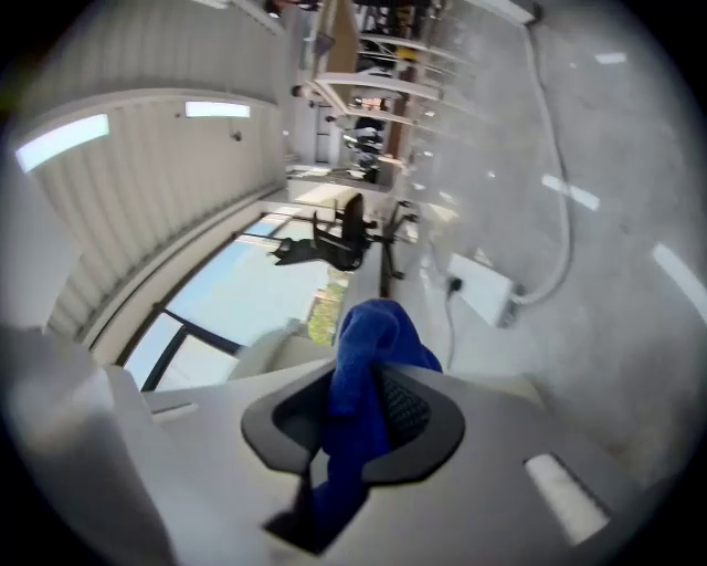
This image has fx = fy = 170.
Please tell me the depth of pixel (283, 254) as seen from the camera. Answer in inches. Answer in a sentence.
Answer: Pixel (283, 254) sits 52 in from the camera.
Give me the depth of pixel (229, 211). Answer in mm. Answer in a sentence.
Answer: The camera sees pixel (229, 211) at a depth of 2271 mm.
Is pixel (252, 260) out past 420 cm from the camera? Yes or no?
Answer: No
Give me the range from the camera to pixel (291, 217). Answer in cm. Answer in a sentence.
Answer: Measured from the camera, pixel (291, 217) is 298 cm away.
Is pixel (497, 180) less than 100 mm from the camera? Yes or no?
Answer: No
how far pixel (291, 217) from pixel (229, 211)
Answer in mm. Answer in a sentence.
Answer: distance from pixel (291, 217) to pixel (229, 211) is roughly 1118 mm
